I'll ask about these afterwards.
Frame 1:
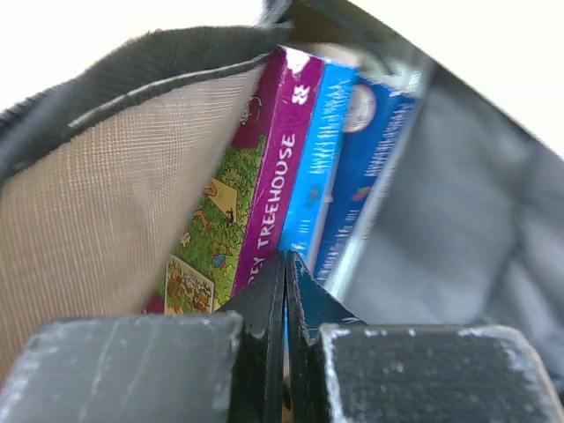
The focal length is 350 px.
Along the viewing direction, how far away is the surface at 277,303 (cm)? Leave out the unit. 9.1
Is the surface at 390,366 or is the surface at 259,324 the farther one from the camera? surface at 259,324
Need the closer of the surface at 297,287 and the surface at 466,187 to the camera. surface at 297,287
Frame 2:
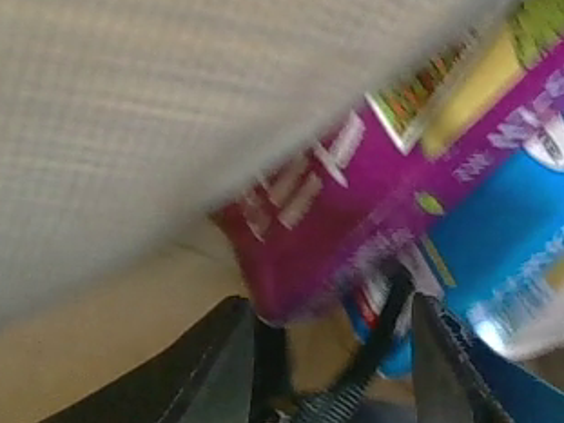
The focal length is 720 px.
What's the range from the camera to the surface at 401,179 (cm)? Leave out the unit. 13.4
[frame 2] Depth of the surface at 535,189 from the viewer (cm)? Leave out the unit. 13.0
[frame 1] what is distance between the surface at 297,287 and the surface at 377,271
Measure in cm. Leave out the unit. 13.4
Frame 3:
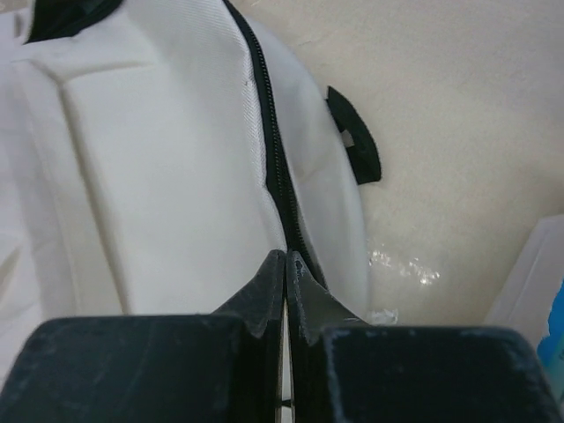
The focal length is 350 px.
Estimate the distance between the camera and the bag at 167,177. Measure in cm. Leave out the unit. 24.9
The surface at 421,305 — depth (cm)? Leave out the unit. 22.3
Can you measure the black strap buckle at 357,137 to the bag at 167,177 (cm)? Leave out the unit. 13.6
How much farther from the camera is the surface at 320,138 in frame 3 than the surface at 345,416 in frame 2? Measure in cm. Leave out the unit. 6.9
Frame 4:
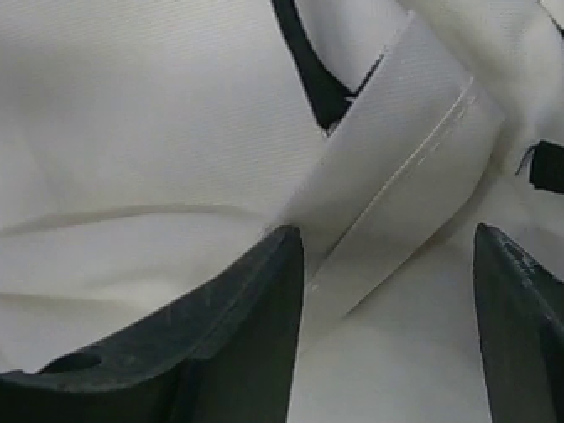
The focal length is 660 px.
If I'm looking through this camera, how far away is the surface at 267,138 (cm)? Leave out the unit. 15.9
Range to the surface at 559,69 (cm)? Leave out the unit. 14.7
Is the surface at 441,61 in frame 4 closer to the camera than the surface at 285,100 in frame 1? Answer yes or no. No
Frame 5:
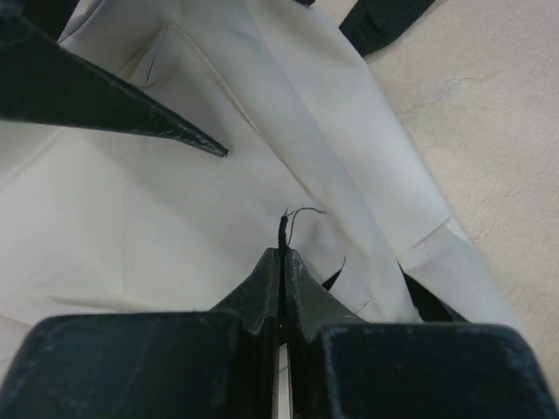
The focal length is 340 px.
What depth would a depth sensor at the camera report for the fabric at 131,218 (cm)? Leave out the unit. 19.9
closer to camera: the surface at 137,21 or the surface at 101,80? surface at 101,80
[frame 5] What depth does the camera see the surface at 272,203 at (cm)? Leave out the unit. 18.3
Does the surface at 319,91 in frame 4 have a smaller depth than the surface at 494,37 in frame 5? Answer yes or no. Yes
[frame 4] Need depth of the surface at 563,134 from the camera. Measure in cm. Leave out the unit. 14.8
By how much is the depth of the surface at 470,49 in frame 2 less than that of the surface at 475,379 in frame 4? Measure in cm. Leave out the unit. 5.0
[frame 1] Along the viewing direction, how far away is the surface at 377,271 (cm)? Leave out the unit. 22.2
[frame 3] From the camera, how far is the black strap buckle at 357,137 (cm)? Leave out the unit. 22.6
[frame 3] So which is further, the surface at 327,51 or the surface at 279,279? surface at 327,51
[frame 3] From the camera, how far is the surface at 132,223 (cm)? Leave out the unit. 25.1
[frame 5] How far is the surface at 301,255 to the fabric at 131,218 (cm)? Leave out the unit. 10.2
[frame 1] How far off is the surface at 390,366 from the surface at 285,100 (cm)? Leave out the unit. 10.0
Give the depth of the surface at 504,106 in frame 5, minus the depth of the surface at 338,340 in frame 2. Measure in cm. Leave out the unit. 3.4
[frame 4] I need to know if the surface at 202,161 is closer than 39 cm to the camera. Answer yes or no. Yes
